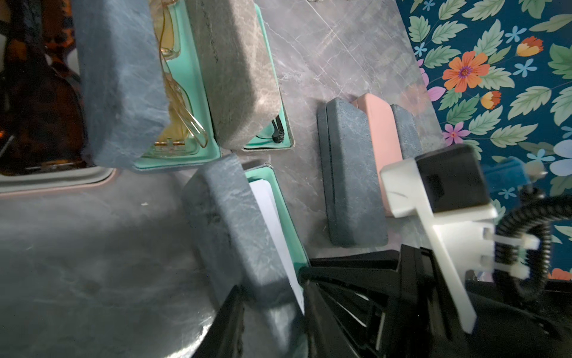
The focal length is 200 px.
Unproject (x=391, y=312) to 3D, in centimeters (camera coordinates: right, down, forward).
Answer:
(6.8, 7.4, 11.8)

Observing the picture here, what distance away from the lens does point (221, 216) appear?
0.10 meters

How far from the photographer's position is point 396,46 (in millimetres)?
485

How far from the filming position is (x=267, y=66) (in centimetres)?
11.5

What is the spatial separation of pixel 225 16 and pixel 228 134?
0.07 meters

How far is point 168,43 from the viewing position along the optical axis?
170 millimetres

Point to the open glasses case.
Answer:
[228,222]

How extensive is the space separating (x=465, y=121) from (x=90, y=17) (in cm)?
73.9

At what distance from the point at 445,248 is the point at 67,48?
25.7 cm

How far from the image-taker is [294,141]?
22.8cm

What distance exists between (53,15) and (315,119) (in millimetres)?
234

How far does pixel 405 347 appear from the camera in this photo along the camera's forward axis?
0.11 meters

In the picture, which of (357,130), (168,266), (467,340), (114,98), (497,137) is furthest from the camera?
(497,137)

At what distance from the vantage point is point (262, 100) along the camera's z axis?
0.11 meters

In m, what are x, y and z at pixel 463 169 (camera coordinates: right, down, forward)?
(0.092, -0.005, 0.098)

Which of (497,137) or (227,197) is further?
(497,137)

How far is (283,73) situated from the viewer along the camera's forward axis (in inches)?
9.67

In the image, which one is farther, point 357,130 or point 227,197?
point 357,130
